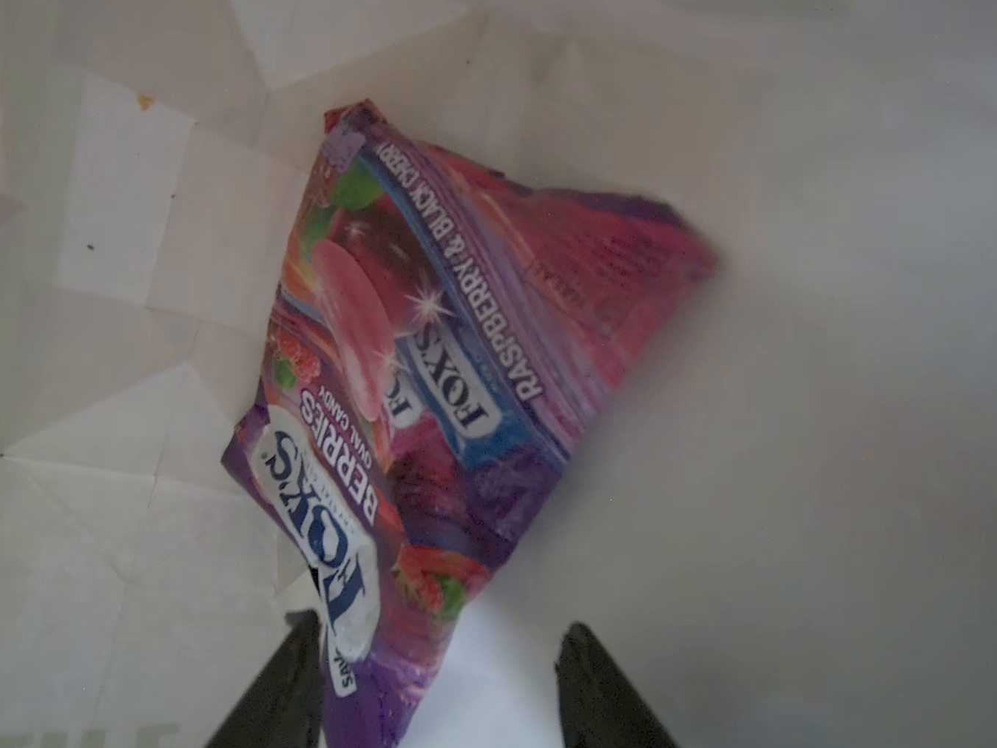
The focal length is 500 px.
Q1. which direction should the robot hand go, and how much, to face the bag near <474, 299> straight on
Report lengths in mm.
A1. right 7 millimetres, then up 56 millimetres

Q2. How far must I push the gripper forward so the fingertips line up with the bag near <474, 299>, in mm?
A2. 25 millimetres

